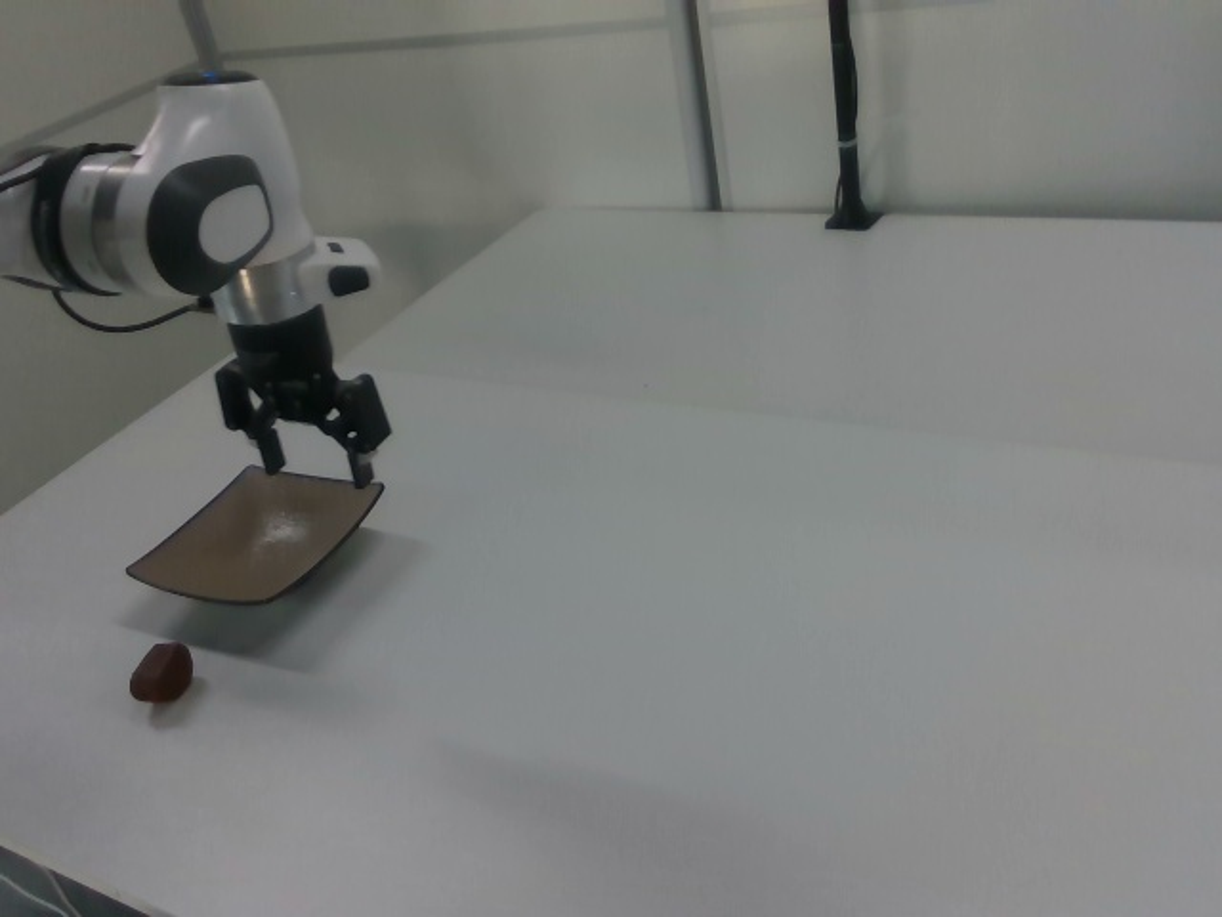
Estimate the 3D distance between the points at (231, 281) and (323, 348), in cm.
9.6
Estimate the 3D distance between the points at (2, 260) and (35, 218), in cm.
3.6
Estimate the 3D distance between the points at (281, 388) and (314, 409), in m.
0.035
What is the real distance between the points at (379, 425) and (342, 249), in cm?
14.7
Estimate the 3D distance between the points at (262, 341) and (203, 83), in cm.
19.7
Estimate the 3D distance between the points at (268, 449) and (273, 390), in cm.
7.5
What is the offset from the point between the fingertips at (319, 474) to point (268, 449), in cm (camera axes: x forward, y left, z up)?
-0.3, 4.5, 2.2
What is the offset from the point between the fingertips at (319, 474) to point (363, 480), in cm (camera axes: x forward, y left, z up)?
-2.8, -4.5, -0.5
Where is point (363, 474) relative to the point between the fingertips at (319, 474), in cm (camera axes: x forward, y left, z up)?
-3.1, -4.5, 0.0
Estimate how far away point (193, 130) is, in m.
0.790
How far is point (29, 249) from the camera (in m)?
0.789
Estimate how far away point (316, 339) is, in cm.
92.9
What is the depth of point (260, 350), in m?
0.912
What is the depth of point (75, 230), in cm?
77.2
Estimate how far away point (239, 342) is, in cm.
91.6
